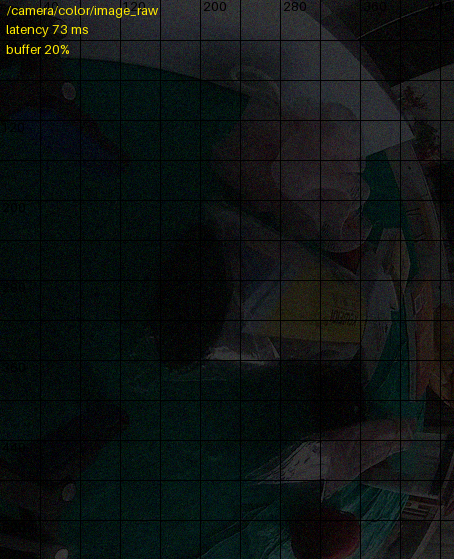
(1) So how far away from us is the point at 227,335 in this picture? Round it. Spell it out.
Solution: eight centimetres
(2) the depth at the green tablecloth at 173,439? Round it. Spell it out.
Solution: twelve centimetres
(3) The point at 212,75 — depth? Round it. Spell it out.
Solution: sixteen centimetres
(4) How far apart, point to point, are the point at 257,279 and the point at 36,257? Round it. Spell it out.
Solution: nine centimetres
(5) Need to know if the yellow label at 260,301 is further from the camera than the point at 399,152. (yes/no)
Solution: no
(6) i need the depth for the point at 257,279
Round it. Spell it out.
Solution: nine centimetres
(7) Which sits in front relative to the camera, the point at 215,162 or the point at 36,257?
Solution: the point at 36,257
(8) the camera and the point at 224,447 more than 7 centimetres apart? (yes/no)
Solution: yes
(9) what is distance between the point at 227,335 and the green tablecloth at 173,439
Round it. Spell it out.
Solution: eight centimetres
